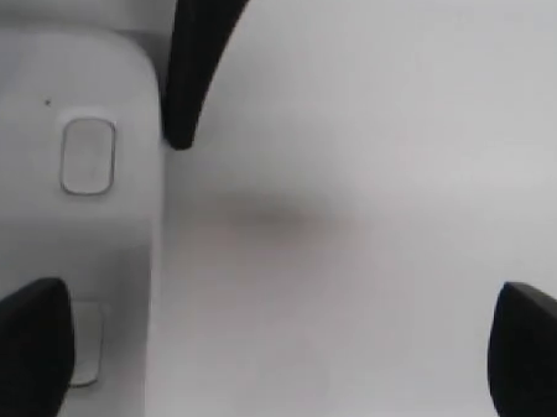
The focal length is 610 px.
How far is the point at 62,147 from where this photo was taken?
0.457 ft

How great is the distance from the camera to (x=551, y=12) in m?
0.194

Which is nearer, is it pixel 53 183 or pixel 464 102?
pixel 53 183

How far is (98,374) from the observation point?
0.442ft

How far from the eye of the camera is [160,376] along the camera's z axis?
163 mm

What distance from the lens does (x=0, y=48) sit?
140 millimetres

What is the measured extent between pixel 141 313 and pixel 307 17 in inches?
3.92

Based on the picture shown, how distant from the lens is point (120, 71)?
14.4 centimetres

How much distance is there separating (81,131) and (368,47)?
9.0cm

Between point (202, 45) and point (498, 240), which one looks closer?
point (202, 45)

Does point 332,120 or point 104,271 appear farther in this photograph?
point 332,120

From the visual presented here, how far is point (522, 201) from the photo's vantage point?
0.185 meters

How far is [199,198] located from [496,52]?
0.103 m

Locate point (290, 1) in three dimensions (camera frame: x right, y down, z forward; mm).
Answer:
(4, -62, 181)

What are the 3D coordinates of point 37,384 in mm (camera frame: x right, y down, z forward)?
(-42, 30, 107)

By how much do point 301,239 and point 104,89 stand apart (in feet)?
0.221

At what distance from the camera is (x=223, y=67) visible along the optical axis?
176 millimetres

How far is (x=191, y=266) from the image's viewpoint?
0.551 feet

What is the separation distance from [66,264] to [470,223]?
0.114 m

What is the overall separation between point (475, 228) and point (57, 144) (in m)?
0.119

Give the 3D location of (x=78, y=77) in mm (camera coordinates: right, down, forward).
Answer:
(-47, -31, 142)
